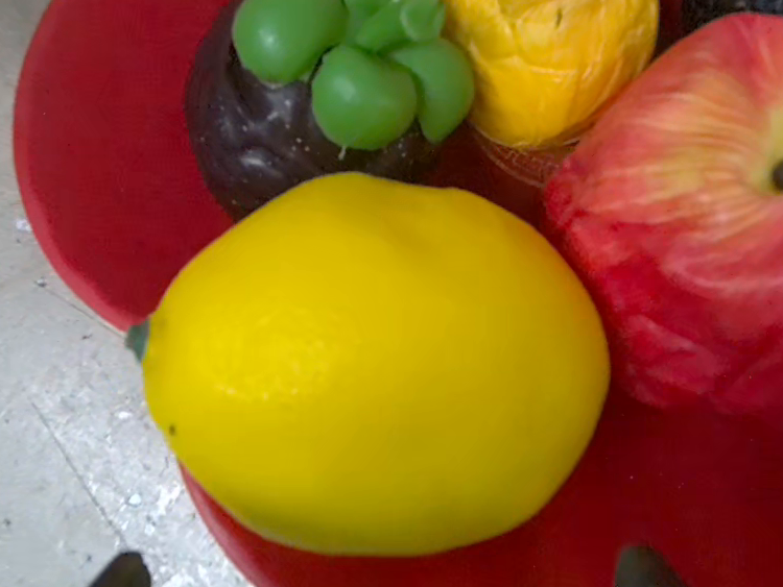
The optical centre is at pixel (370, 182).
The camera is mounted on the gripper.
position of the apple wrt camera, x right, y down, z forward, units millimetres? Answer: (63, 0, 115)
